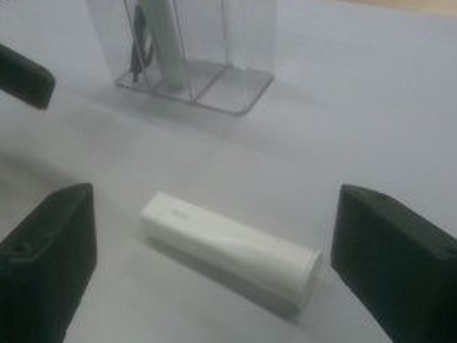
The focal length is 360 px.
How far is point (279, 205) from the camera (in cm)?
20.3
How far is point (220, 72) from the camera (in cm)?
24.1
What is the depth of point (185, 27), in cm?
22.9
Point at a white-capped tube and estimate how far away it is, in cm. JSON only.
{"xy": [279, 265], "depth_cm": 15.2}
